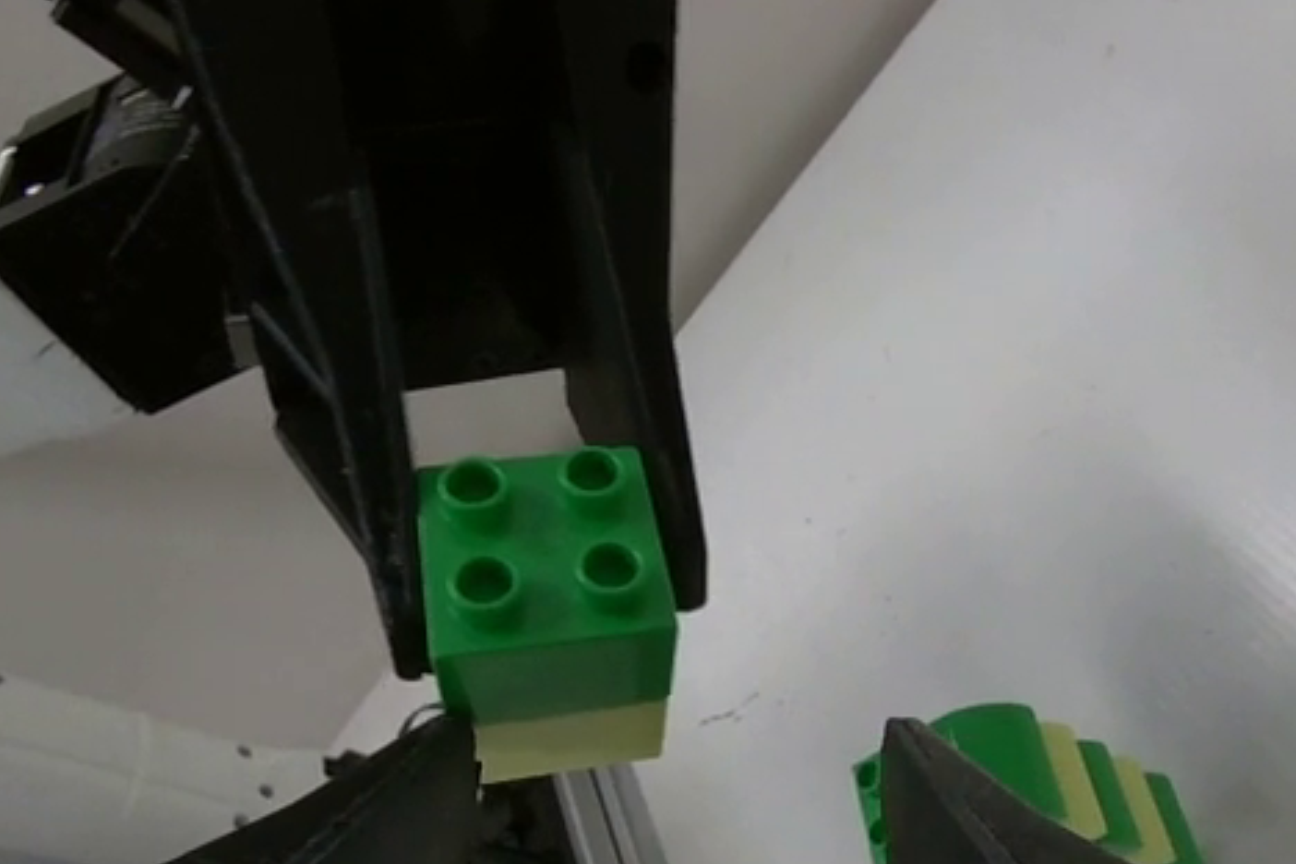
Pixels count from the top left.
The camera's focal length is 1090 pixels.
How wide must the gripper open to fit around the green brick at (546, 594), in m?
0.031 metres.
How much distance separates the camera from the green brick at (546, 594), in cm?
14.1 centimetres.
